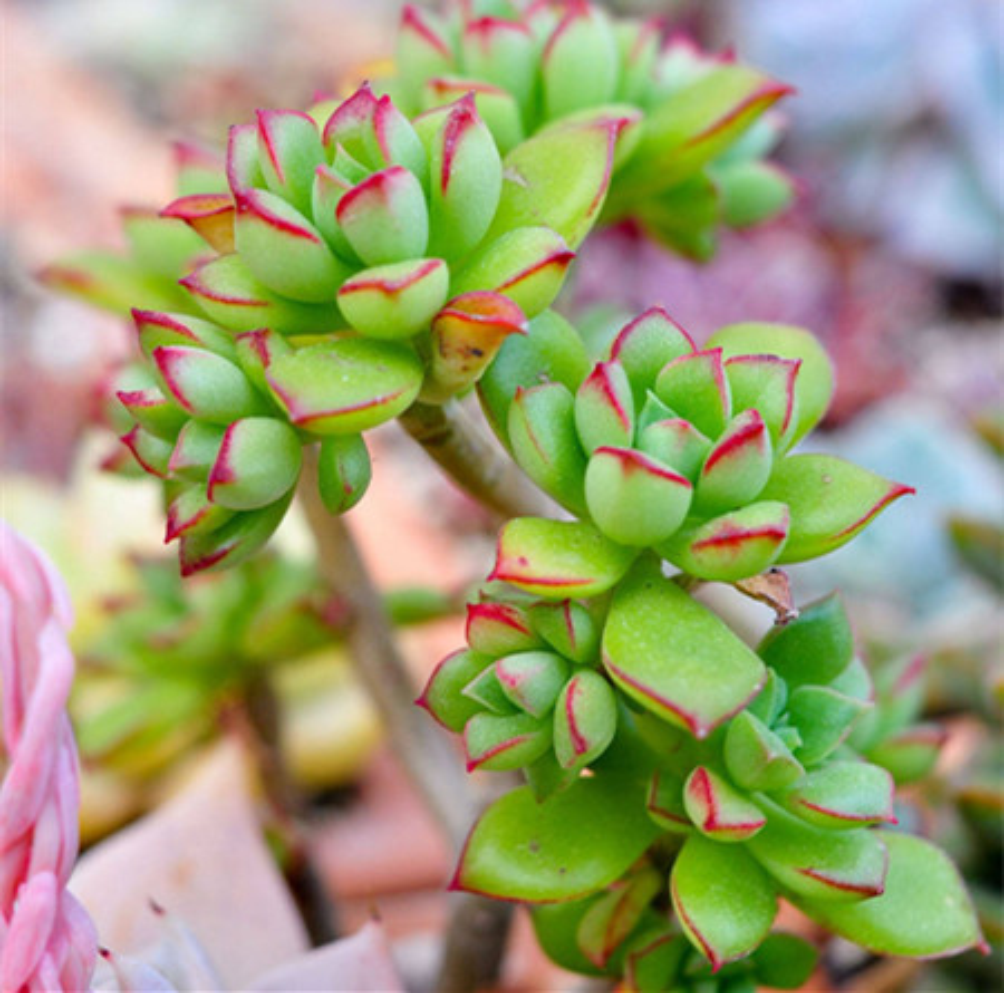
**Give an estimate of the overall length of the plump leaf at (556, 842). Report lengths in metres.**
Maybe 0.022 m.

**Please work out how wide the thick stem at (387, 670) is. Report lengths in metres.**
Just about 0.006 m.

**What's the z-distance of the thick stem at (387, 670) from the camera? Report lengths in metres.**
About 0.302 m.

**Could you estimate how far the plump leaf at (556, 842) is from the camera? Report lengths in metres.**
Close to 0.231 m.

**What's the actual width across the plump leaf at (556, 842)? Report lengths in metres.**
Just about 0.013 m.

